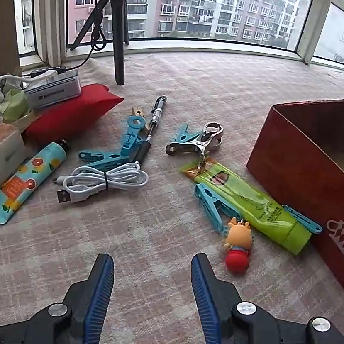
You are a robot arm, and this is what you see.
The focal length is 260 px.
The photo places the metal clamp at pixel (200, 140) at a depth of 29.8 cm.
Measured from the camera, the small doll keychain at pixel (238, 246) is 20.7 cm away.
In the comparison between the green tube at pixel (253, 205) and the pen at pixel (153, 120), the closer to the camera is the green tube.
